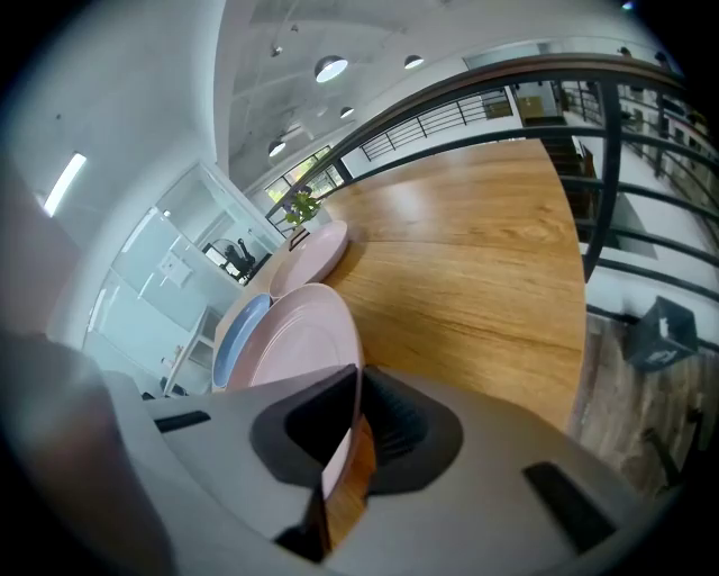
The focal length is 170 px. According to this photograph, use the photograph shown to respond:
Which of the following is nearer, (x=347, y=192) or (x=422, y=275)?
(x=422, y=275)

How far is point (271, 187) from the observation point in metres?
4.45

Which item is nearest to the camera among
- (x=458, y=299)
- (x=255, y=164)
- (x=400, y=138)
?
(x=458, y=299)

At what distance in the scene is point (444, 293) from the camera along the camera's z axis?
0.17 meters

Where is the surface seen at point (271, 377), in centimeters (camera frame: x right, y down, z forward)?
(-10.6, 11.2, 17.0)

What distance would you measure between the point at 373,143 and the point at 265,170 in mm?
3897

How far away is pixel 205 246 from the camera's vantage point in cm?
322.3

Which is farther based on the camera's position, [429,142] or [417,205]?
[429,142]

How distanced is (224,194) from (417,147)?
5009 mm

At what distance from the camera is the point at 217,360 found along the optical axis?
334 mm

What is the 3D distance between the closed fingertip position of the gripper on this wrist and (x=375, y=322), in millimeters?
99

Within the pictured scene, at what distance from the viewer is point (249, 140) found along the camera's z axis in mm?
3264

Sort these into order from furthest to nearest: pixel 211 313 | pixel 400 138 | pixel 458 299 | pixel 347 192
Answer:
1. pixel 400 138
2. pixel 211 313
3. pixel 347 192
4. pixel 458 299

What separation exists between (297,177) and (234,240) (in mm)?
2945

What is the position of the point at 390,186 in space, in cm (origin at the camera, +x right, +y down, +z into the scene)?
(9.2, -30.7, 49.6)

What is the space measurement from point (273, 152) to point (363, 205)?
4.71 metres

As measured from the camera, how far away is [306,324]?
0.595 ft

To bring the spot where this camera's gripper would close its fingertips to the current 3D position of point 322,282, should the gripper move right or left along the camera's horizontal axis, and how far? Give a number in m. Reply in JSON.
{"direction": "left", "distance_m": 0.070}

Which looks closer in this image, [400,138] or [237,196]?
[237,196]

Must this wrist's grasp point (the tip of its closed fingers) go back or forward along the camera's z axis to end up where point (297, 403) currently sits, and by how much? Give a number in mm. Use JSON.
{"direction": "back", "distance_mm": 45}

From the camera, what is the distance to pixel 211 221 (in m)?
3.22

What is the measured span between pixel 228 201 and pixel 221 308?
1781mm

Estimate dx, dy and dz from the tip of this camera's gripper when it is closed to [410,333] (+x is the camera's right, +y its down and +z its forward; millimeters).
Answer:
(58, 1, 62)

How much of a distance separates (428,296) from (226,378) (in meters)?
0.44

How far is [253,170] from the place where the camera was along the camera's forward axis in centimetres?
370.3

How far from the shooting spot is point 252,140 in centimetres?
330.7

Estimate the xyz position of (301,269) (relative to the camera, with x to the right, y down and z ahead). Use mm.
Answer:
(-159, -34, 434)
